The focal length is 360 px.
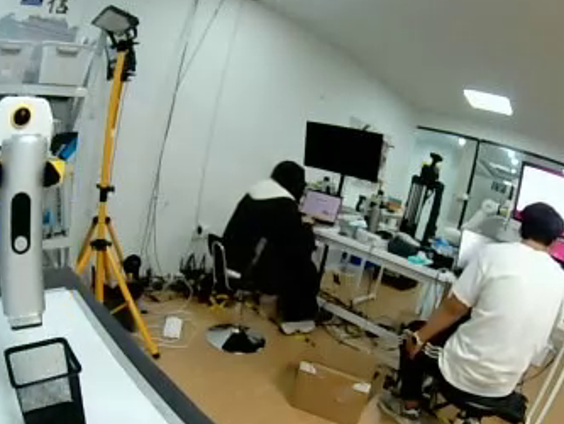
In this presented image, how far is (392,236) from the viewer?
203.6 centimetres

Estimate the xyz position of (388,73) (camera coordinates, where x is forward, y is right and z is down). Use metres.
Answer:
(4.394, 1.367, -1.904)

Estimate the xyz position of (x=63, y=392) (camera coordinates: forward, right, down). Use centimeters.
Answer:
(27.0, -22.0, 16.2)

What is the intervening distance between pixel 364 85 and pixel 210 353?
390.2 cm

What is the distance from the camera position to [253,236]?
77.91 inches

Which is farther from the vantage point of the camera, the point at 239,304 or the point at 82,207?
the point at 239,304

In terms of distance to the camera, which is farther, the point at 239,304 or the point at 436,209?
the point at 436,209

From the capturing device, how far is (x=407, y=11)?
2686 mm

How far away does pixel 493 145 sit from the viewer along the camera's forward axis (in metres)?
4.722

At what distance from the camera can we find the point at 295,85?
360.9 centimetres

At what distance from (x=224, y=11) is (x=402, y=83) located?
2.805 m

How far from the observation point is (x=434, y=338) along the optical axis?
4.448 feet

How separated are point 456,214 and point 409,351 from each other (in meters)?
3.900

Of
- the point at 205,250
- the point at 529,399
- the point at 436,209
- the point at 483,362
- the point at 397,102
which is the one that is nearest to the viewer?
the point at 483,362

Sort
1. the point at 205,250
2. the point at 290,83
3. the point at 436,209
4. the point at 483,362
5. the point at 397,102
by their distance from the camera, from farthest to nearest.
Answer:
the point at 397,102 > the point at 436,209 > the point at 290,83 > the point at 205,250 > the point at 483,362

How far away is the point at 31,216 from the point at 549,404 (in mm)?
1958

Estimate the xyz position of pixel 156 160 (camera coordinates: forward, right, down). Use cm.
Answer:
(267.3, -96.9, -43.6)

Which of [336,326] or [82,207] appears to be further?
[336,326]

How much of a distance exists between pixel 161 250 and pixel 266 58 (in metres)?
2.021

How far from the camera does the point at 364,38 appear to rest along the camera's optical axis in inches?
138.39

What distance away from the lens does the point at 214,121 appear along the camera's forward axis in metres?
2.993

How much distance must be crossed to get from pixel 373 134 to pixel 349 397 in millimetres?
1700

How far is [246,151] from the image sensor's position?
3319mm
